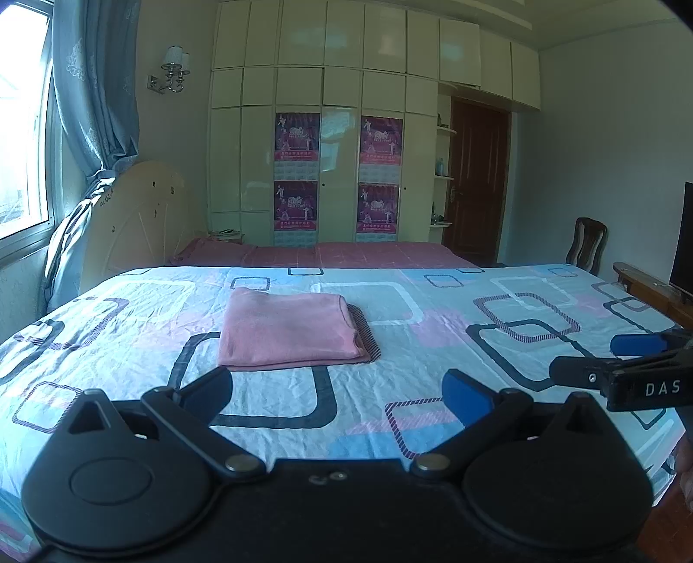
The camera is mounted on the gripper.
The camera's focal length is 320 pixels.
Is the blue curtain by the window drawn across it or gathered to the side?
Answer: The blue curtain is gathered to the side of the window.
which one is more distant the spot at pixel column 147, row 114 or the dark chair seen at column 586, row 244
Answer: The dark chair seen at column 586, row 244
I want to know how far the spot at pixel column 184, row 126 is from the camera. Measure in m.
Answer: Around 1.87 m
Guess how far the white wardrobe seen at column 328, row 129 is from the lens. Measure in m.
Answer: Around 2.54 m
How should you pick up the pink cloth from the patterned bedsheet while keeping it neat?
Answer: Grip all of its layers together and lift slowly, so that it doesn't come undone or drag the bedsheet along.
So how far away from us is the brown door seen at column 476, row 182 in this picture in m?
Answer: Around 3.35 m
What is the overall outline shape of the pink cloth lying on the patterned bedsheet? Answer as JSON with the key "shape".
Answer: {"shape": "rectangular"}
